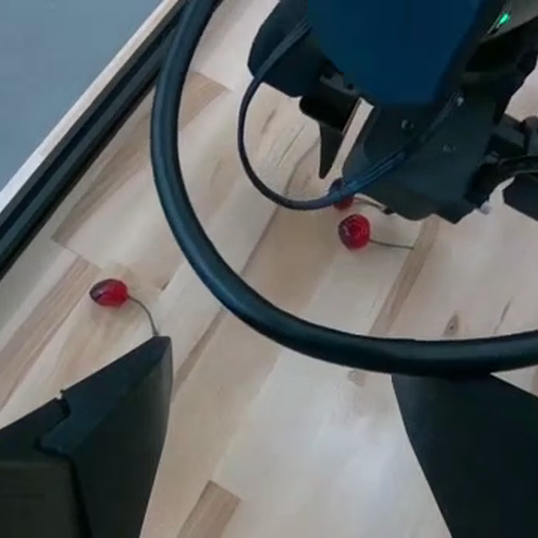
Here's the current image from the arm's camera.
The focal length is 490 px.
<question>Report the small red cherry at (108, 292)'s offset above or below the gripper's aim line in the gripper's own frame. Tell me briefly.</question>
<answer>Move the gripper 6.0 cm down.</answer>
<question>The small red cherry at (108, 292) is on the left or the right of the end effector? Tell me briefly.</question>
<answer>Left, as far as I can tell.</answer>
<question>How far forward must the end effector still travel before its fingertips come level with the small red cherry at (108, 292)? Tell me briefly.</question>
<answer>The small red cherry at (108, 292): 18.9 cm.</answer>
